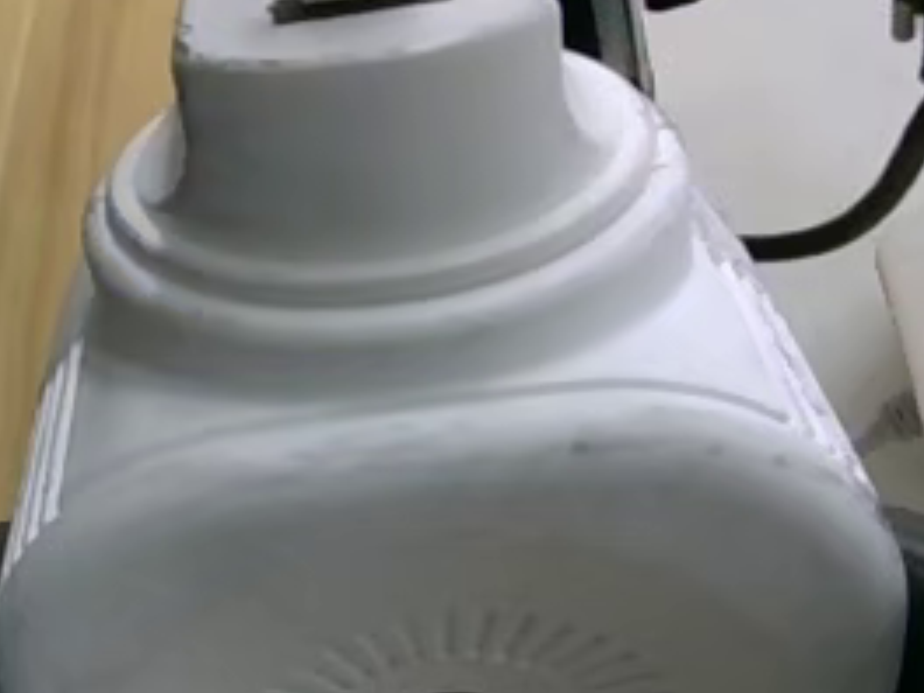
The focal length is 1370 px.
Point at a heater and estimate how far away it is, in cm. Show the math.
Location: (456, 617)
Opposite edges: (85, 271), (851, 453)
Size in pixels = √((851 − 85)² + (453 − 271)²) = 787 px
Physical size ≈ 4.6 cm
Distance = focal length × physical size / size in pixels = 1370 × 4.6 / 787 = 8.0 cm
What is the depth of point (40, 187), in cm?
43.9
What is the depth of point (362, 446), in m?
0.073
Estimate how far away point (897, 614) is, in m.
0.081
